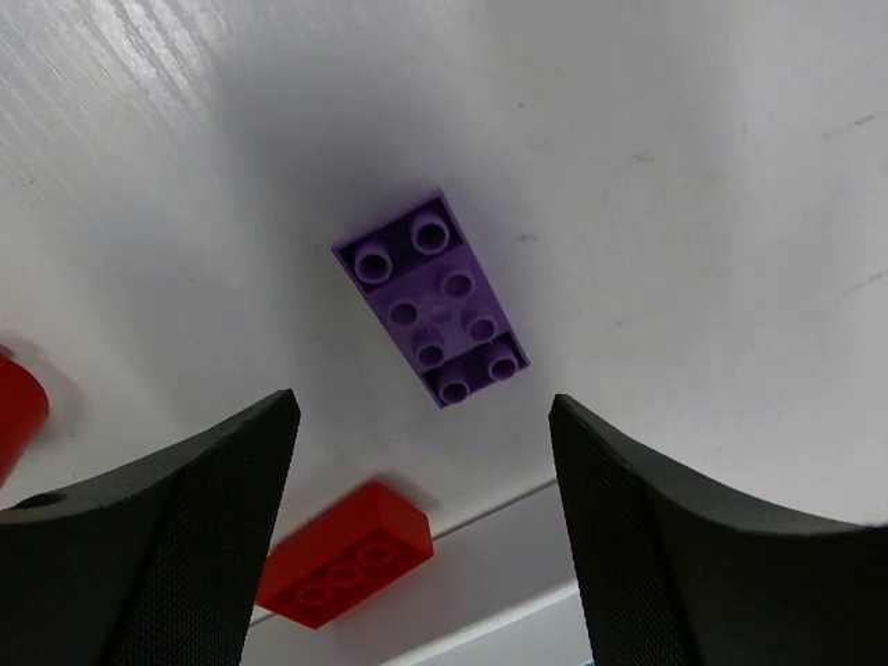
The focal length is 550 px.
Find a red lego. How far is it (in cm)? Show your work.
Pixel: (365, 541)
Endpoints: (263, 607), (416, 509)
Span in pixels = sqrt((416 - 263)^2 + (607 - 509)^2) = 182 px
True span: about 6.8 cm
Depth = focal length * true span / span in pixels = 550 * 6.8 / 182 = 20.5 cm
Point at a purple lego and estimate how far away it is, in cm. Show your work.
Pixel: (414, 267)
Endpoints: (387, 328), (486, 277)
Span in pixels = sqrt((486 - 387)^2 + (328 - 277)^2) = 111 px
True span: about 2.9 cm
Depth = focal length * true span / span in pixels = 550 * 2.9 / 111 = 14.4 cm
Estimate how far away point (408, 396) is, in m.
0.185
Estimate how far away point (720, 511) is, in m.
0.071
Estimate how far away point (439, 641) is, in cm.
19.9
